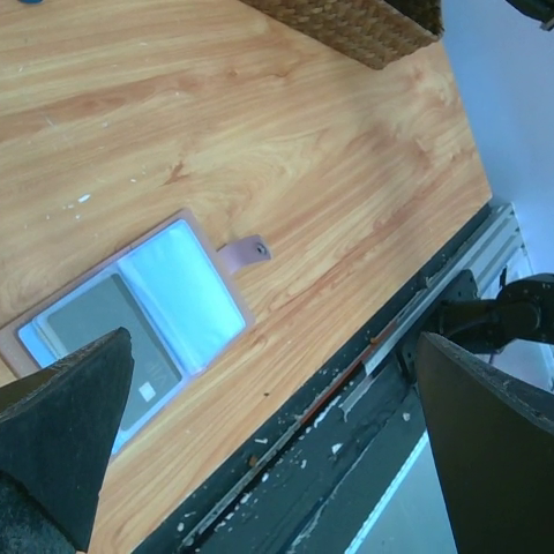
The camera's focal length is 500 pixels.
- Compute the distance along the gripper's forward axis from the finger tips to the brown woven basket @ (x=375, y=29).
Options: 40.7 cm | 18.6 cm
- 40.7 cm
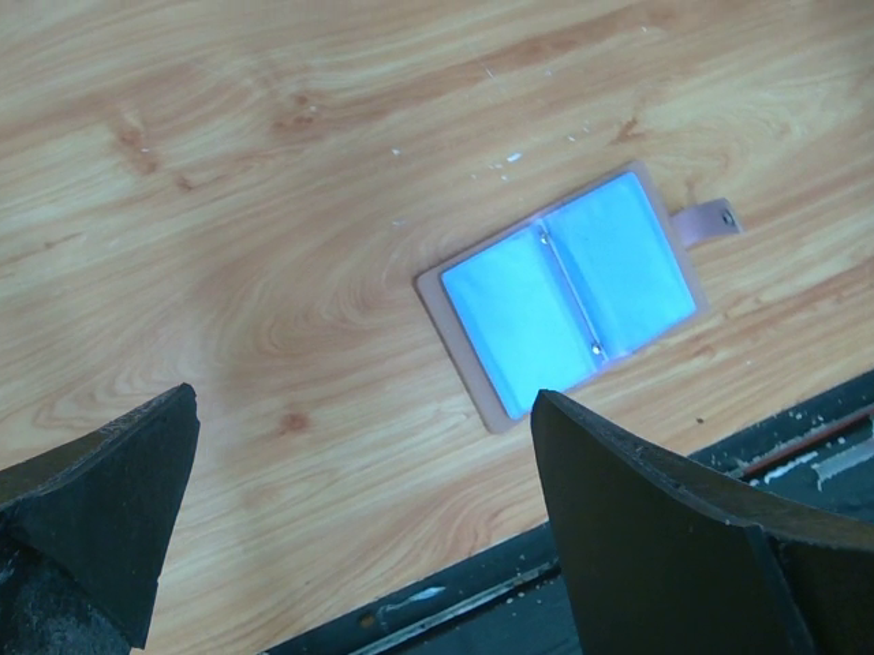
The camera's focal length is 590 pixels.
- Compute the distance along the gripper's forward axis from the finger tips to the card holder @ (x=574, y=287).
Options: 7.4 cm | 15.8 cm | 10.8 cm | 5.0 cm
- 15.8 cm
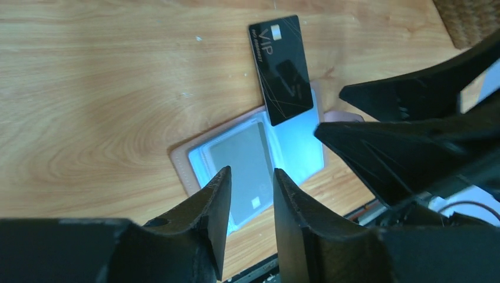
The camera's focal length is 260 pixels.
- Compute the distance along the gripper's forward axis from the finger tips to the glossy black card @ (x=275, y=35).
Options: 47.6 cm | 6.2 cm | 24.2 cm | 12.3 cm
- 12.3 cm
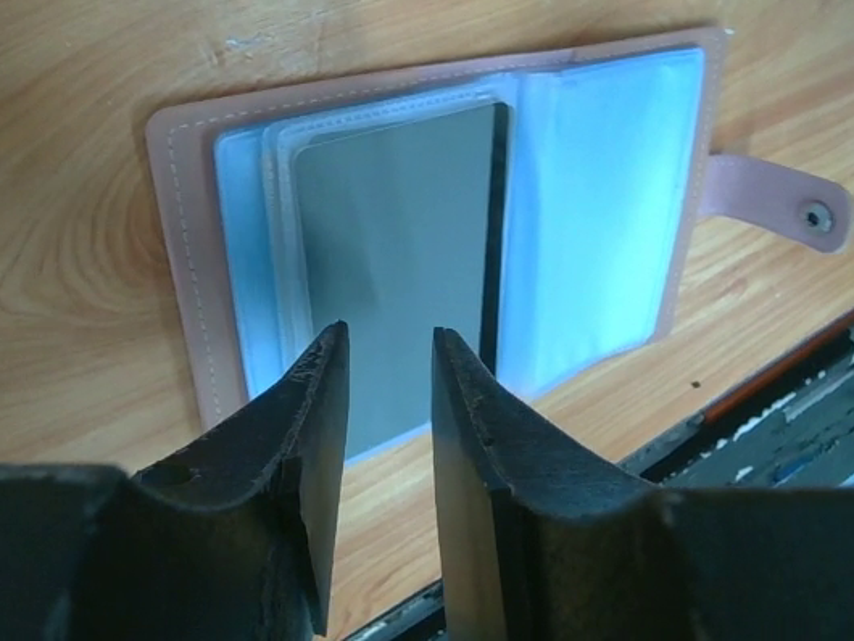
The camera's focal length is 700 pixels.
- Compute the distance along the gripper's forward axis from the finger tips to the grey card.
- 2.5 cm
